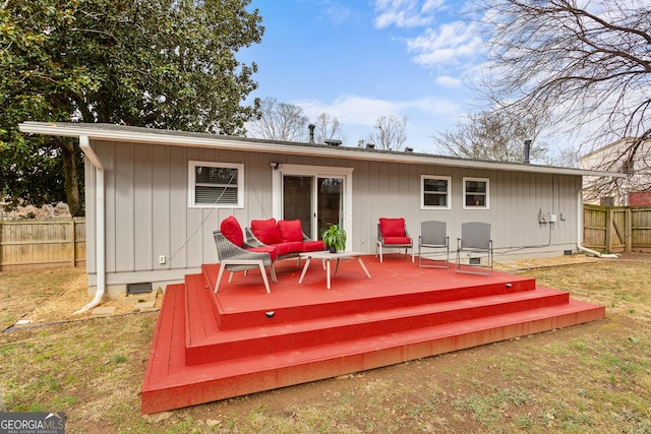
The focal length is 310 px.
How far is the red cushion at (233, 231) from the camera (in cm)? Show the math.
Endpoints: (223, 219), (243, 247)
Physical span ≈ 41.4 cm
Span in the image = √((243 − 223)² + (247 − 219)²) = 34 px
Distance from the camera = focal length × physical span ÷ span in the image = 310 × 41.4 ÷ 34 = 377.5 cm
